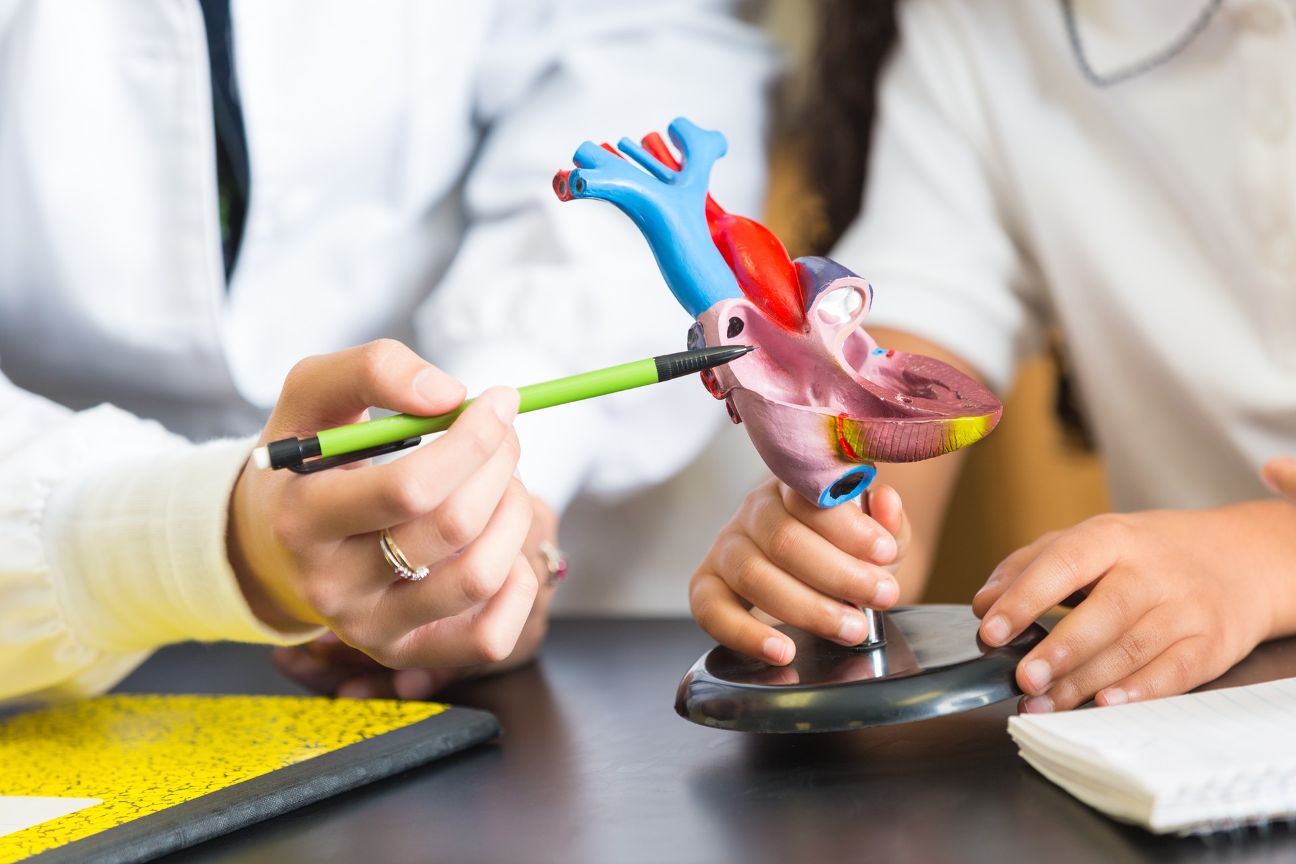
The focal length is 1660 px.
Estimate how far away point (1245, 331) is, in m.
0.738
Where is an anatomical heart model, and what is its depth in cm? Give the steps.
Position in the image: (791, 328)
Endpoints: (588, 142), (915, 460)
Apparent span = √((915 − 588)² + (460 − 142)²) = 456 px
Actual span ≈ 13.5 cm
Distance = focal length × actual span ÷ apparent span = 1660 × 13.5 ÷ 456 = 49.1 cm
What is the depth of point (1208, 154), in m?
0.735
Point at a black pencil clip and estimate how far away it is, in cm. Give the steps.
Position in the image: (353, 456)
Endpoints: (288, 469), (421, 439)
Apparent span = √((421 − 288)² + (469 − 439)²) = 136 px
Actual span ≈ 3.8 cm
Distance = focal length × actual span ÷ apparent span = 1660 × 3.8 ÷ 136 = 46.4 cm
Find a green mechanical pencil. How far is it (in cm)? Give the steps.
Position in the image: (532, 399)
Endpoints: (256, 462), (753, 349)
Apparent span = √((753 − 256)² + (462 − 349)²) = 510 px
Actual span ≈ 13.7 cm
Distance = focal length × actual span ÷ apparent span = 1660 × 13.7 ÷ 510 = 44.6 cm
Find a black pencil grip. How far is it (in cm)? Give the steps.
Position in the image: (696, 360)
Endpoints: (657, 369), (753, 347)
Apparent span = √((753 − 657)² + (369 − 347)²) = 98 px
Actual span ≈ 2.7 cm
Distance = focal length × actual span ÷ apparent span = 1660 × 2.7 ÷ 98 = 45.7 cm
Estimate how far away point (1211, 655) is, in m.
0.506
